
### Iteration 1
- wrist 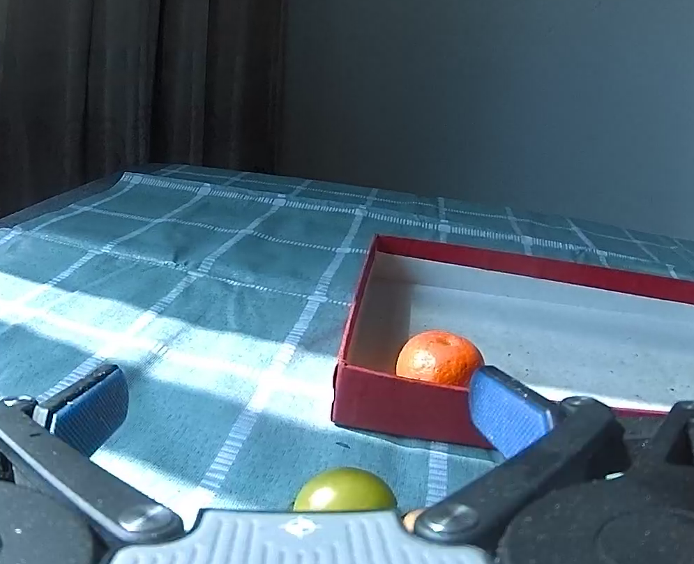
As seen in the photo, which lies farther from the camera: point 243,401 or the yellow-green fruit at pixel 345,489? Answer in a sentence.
Of point 243,401 and the yellow-green fruit at pixel 345,489, the one with the larger depth is point 243,401.
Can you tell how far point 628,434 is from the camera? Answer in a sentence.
Relative to the camera, point 628,434 sits at a depth of 8.8 centimeters.
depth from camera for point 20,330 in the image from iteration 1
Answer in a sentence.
The depth of point 20,330 in the image from iteration 1 is 26.0 centimeters.
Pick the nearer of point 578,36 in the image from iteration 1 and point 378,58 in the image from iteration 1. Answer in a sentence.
Out of point 578,36 in the image from iteration 1 and point 378,58 in the image from iteration 1, closest to the camera is point 578,36 in the image from iteration 1.

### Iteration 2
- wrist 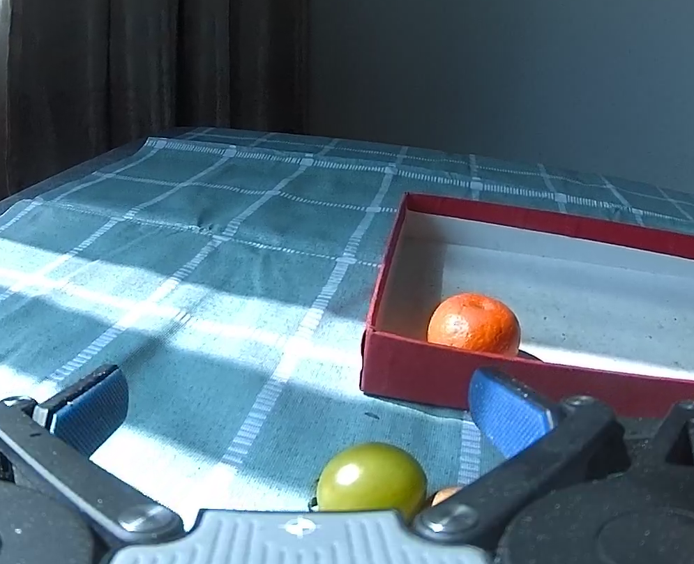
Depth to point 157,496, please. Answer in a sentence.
Point 157,496 appears at a camera distance of 16.3 centimeters.
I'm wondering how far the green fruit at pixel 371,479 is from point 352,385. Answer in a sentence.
Measured point to point, point 352,385 and the green fruit at pixel 371,479 are 8.4 centimeters apart.
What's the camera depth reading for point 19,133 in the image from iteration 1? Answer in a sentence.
As far as I can tell, point 19,133 in the image from iteration 1 is 73.0 centimeters from the camera.
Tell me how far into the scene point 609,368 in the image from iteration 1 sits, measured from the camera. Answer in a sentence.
The estimated depth of point 609,368 in the image from iteration 1 from the camera is 30.4 centimeters.

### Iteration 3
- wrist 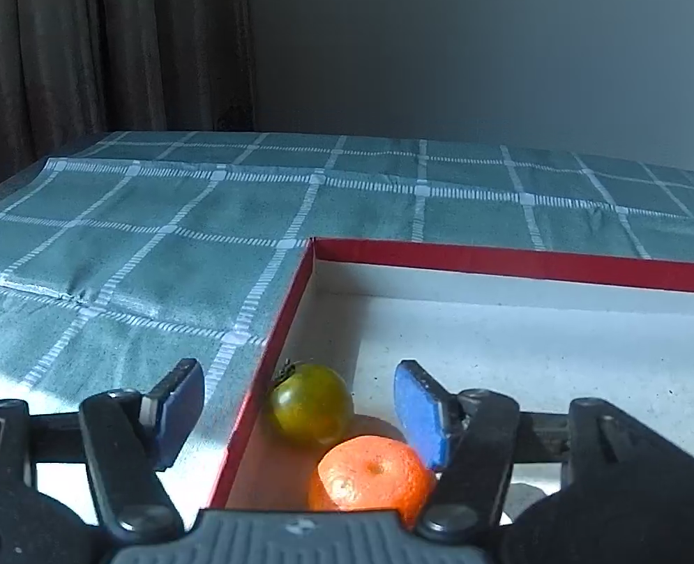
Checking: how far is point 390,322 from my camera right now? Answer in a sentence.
The z-distance from the camera to point 390,322 is 27.5 centimeters.
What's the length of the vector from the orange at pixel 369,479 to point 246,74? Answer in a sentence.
Going straight from the orange at pixel 369,479 to point 246,74 covers 119.8 centimeters.
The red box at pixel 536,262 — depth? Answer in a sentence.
In camera coordinates, the red box at pixel 536,262 has a depth of 28.1 centimeters.

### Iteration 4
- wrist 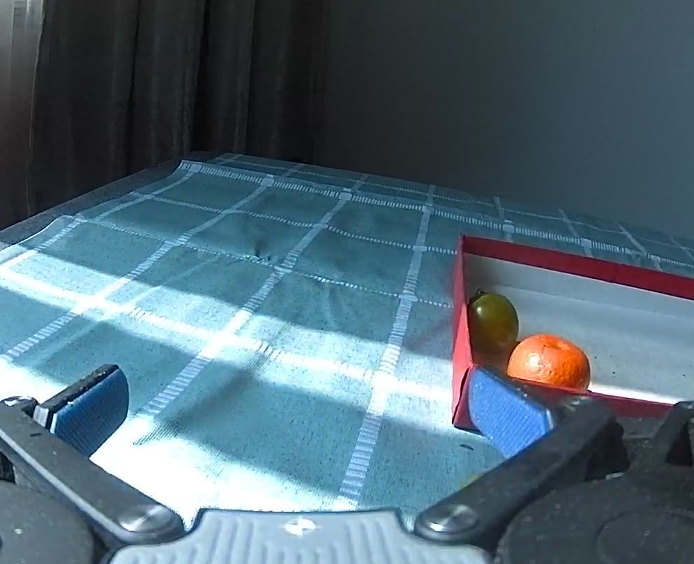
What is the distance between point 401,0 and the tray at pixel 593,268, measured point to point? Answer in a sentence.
The 3D distance between point 401,0 and the tray at pixel 593,268 comes to 103.5 centimeters.

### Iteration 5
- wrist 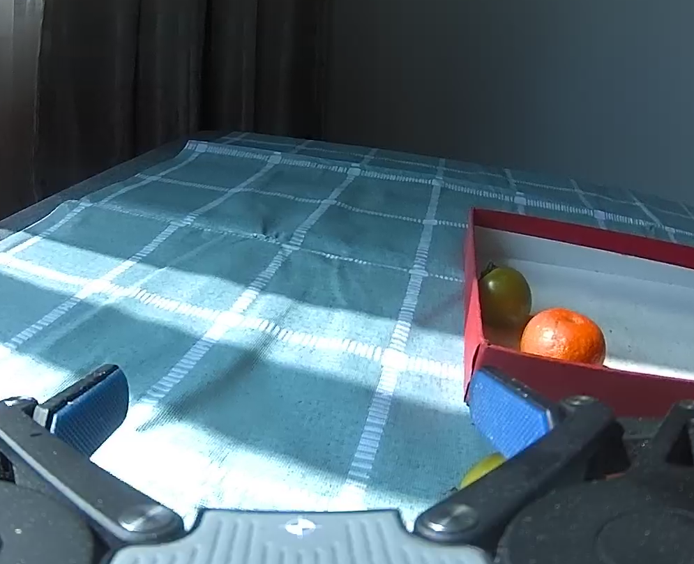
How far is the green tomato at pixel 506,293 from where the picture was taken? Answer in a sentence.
The green tomato at pixel 506,293 is at a depth of 27.5 centimeters.

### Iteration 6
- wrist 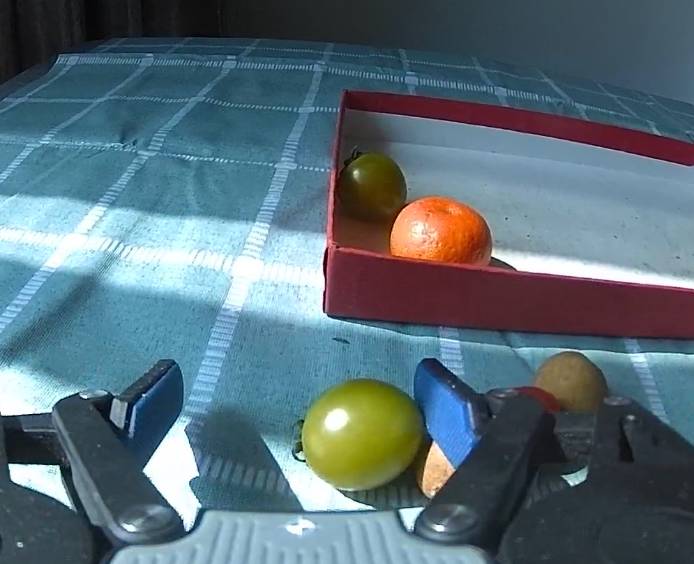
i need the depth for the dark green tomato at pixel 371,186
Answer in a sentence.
From the viewpoint of this photo, the dark green tomato at pixel 371,186 is 24.5 centimeters away.
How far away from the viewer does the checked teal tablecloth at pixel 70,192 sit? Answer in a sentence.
The checked teal tablecloth at pixel 70,192 has a depth from the camera of 26.4 centimeters.
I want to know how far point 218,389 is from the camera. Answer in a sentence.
Measured from the camera, point 218,389 is 17.4 centimeters away.
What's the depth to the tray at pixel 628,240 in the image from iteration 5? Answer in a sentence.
The picture puts the tray at pixel 628,240 in the image from iteration 5 at a depth of 36.5 centimeters.
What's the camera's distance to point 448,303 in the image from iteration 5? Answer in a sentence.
Measured from the camera, point 448,303 in the image from iteration 5 is 31.5 centimeters away.
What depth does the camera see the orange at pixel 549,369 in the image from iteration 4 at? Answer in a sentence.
The orange at pixel 549,369 in the image from iteration 4 lies at roughly 23.6 centimeters from the camera.
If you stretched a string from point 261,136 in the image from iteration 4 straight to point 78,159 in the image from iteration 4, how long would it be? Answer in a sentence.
distance from point 261,136 in the image from iteration 4 to point 78,159 in the image from iteration 4 is roughly 49.0 centimeters
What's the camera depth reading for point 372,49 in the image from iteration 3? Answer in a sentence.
The picture puts point 372,49 in the image from iteration 3 at a depth of 106.9 centimeters.
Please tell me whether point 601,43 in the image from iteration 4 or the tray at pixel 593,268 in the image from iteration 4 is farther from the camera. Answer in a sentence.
Of point 601,43 in the image from iteration 4 and the tray at pixel 593,268 in the image from iteration 4, the camera is farther from point 601,43 in the image from iteration 4.
